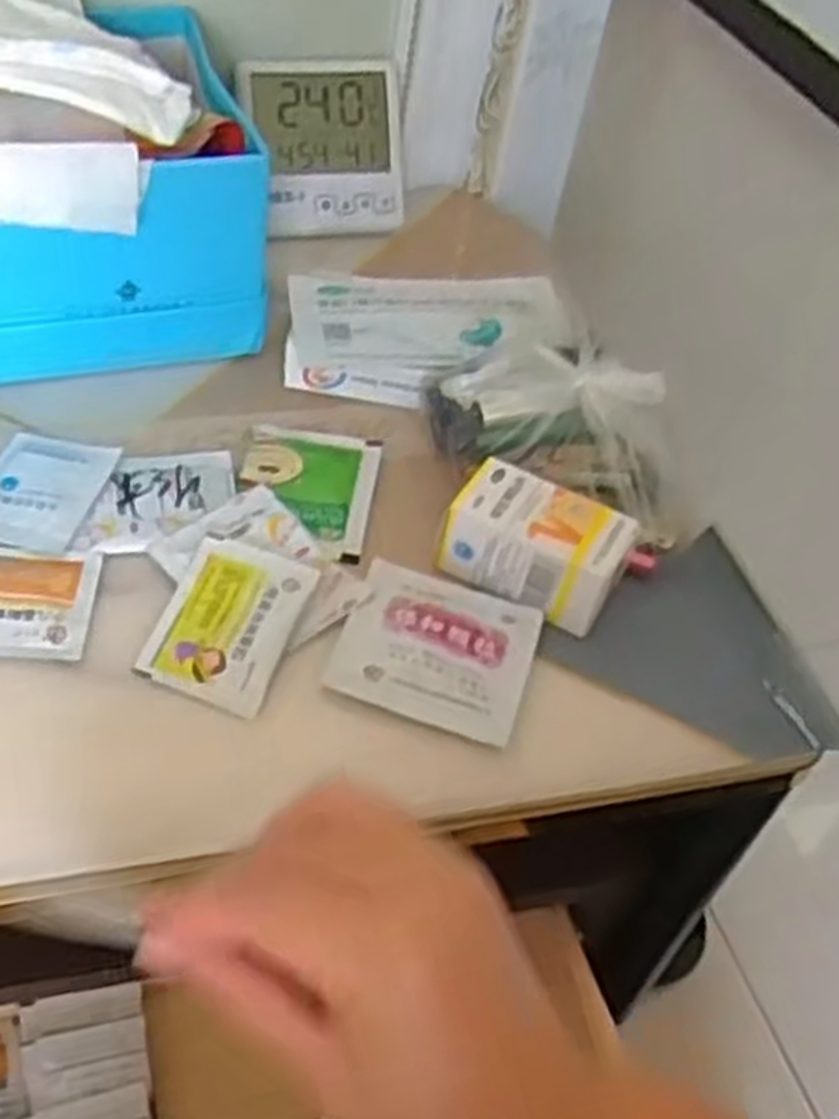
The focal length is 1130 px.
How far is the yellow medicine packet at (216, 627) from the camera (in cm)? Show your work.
Edge pixels: (260, 549), (191, 697)
Real span ≈ 6.2 cm
Apparent span = √((260 − 191)² + (697 − 549)²) = 163 px
Distance = focal length × real span / apparent span = 1130 × 6.2 / 163 = 43.0 cm
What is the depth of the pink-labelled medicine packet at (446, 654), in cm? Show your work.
Edge pixels: (343, 625), (527, 683)
Real span ≈ 7.3 cm
Apparent span = √((527 − 343)² + (683 − 625)²) = 193 px
Distance = focal length × real span / apparent span = 1130 × 7.3 / 193 = 42.7 cm
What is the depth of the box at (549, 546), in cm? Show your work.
Edge pixels: (451, 502), (616, 582)
Real span ≈ 7.3 cm
Apparent span = √((616 − 451)² + (582 − 502)²) = 183 px
Distance = focal length × real span / apparent span = 1130 × 7.3 / 183 = 45.1 cm
